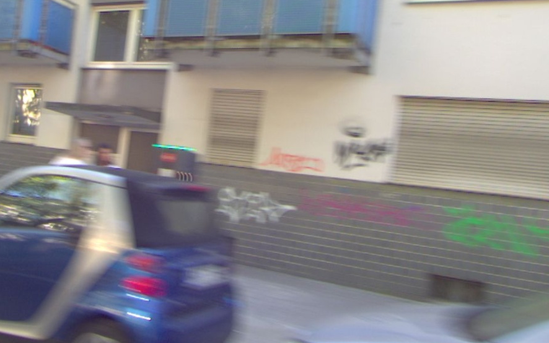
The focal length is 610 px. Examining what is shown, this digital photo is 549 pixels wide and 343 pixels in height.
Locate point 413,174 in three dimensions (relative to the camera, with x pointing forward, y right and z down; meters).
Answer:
(10.26, 2.13, 0.06)

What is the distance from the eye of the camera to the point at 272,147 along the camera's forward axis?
36.3 feet

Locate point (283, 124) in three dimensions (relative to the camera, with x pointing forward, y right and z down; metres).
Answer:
(11.00, 0.12, -0.80)

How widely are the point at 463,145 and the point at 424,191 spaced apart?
2.84 ft

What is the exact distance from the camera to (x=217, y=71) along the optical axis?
1157cm

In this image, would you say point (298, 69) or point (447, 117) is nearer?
point (447, 117)

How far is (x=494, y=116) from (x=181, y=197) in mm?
6847

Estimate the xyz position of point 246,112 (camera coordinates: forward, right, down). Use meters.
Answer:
(11.41, -0.55, -1.05)

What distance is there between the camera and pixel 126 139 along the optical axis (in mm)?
12480

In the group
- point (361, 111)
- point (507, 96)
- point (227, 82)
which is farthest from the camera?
point (227, 82)

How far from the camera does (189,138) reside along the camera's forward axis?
11.7 meters

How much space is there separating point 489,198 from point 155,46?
229 inches

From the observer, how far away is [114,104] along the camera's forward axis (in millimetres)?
12516

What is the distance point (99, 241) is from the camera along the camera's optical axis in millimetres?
3974

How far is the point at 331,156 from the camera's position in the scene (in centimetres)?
1064

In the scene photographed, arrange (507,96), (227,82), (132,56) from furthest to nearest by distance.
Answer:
(132,56)
(227,82)
(507,96)

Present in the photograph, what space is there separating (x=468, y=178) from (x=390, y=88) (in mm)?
1795

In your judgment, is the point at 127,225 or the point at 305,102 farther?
the point at 305,102

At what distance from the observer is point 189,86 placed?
1176 centimetres

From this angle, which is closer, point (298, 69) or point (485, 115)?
point (485, 115)

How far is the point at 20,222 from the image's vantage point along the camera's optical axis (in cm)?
462

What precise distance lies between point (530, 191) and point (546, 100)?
1265mm

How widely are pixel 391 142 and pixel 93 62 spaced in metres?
6.62
